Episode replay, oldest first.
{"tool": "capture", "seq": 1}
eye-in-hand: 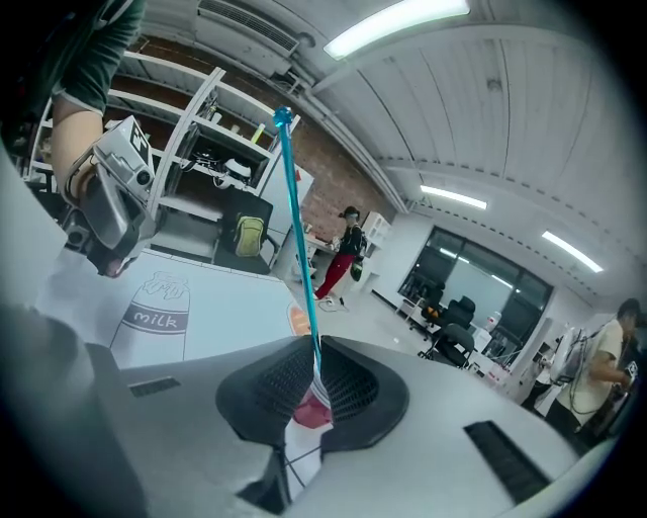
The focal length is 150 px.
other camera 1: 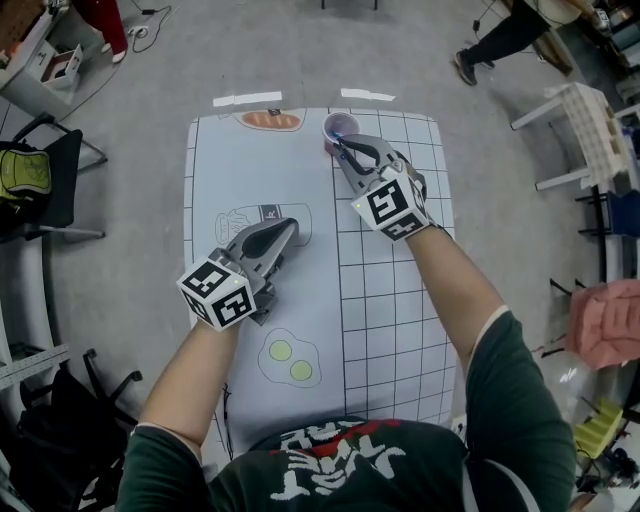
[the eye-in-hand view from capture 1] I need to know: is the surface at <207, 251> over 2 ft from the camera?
Yes.
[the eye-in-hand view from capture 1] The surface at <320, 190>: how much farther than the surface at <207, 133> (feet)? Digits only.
4.7
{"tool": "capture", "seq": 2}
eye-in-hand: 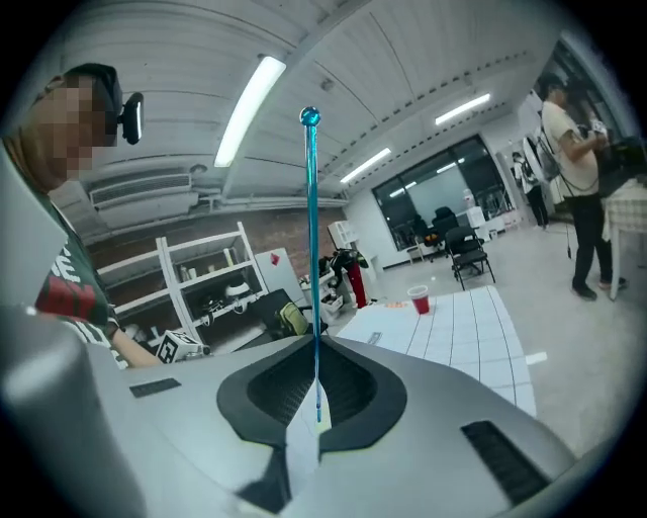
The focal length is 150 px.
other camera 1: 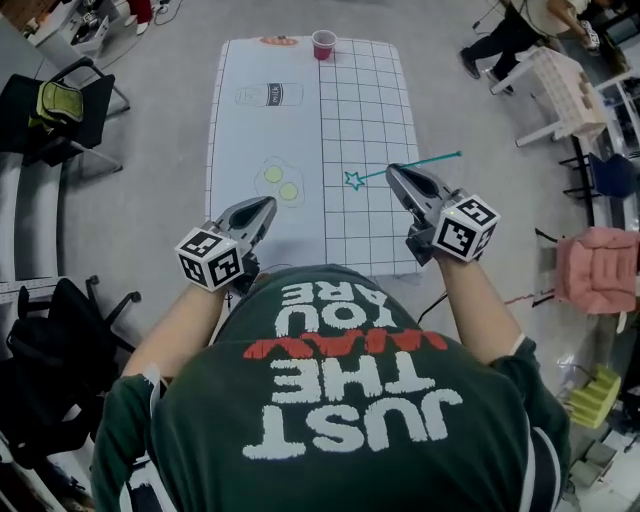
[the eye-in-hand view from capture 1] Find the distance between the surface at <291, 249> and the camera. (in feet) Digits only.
7.8
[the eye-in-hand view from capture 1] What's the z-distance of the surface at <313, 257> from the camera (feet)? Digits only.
9.7
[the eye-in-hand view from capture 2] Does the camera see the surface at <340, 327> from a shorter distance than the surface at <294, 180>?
Yes.
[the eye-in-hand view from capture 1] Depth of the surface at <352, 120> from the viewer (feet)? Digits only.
6.7
